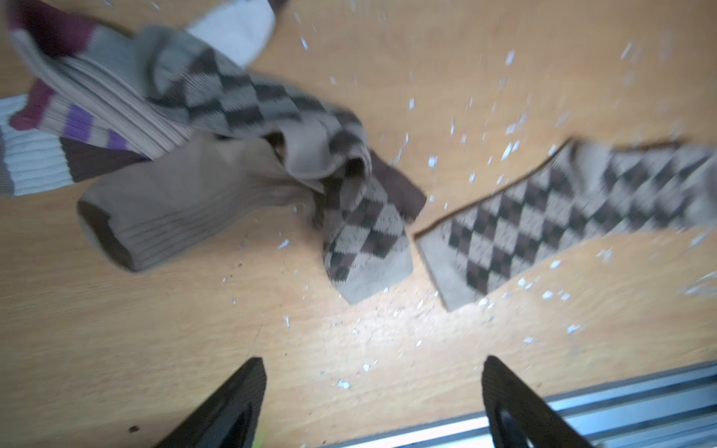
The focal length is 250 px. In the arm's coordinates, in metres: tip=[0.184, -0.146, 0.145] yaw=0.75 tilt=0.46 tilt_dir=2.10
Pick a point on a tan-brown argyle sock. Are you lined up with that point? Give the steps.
Tan-brown argyle sock: at (562, 210)
Going straight down, the gripper lands at: (347, 281)
Offset right in the image ≈ 0.213 m
Offset up in the image ≈ 0.060 m
Image right, in the arm's axes = (cos(yaw), sin(yaw)) = (cos(0.75), sin(0.75)) = (0.732, 0.682)
Image up, in the arm's axes = (-sin(yaw), cos(yaw)) = (-0.682, 0.732)
Move = offset right · image right + offset up · image up = 0.213 · (0.732, 0.682) + 0.060 · (-0.682, 0.732) = (0.115, 0.189) m
Target = tip + move = (0.184, -0.146) + (0.115, 0.189) = (0.299, 0.043) m
Distance to move = √(0.115² + 0.189²) = 0.221 m
Lined up (within 0.02 m)? 0.221 ≥ 0.02, so no
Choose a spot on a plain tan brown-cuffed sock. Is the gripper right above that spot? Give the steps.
Plain tan brown-cuffed sock: at (185, 210)
Going straight down, the gripper lands at: (347, 281)
Offset right in the image ≈ -0.142 m
Offset up in the image ≈ 0.061 m
Image right, in the arm's axes = (cos(yaw), sin(yaw)) = (cos(0.75), sin(0.75)) = (0.732, 0.682)
Image up, in the arm's axes = (-sin(yaw), cos(yaw)) = (-0.682, 0.732)
Move = offset right · image right + offset up · image up = -0.142 · (0.732, 0.682) + 0.061 · (-0.682, 0.732) = (-0.146, -0.052) m
Target = tip + move = (0.184, -0.146) + (-0.146, -0.052) = (0.038, -0.198) m
Distance to move = √((-0.146)² + (-0.052)²) = 0.155 m
Lined up (within 0.02 m)? 0.155 ≥ 0.02, so no
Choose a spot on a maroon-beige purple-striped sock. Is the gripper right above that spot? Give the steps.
Maroon-beige purple-striped sock: at (77, 120)
Going straight down, the gripper lands at: (347, 281)
Offset right in the image ≈ -0.190 m
Offset up in the image ≈ 0.118 m
Image right, in the arm's axes = (cos(yaw), sin(yaw)) = (cos(0.75), sin(0.75)) = (0.732, 0.682)
Image up, in the arm's axes = (-sin(yaw), cos(yaw)) = (-0.682, 0.732)
Move = offset right · image right + offset up · image up = -0.190 · (0.732, 0.682) + 0.118 · (-0.682, 0.732) = (-0.220, -0.043) m
Target = tip + move = (0.184, -0.146) + (-0.220, -0.043) = (-0.036, -0.189) m
Distance to move = √((-0.220)² + (-0.043)²) = 0.224 m
Lined up (within 0.02 m)? 0.224 ≥ 0.02, so no
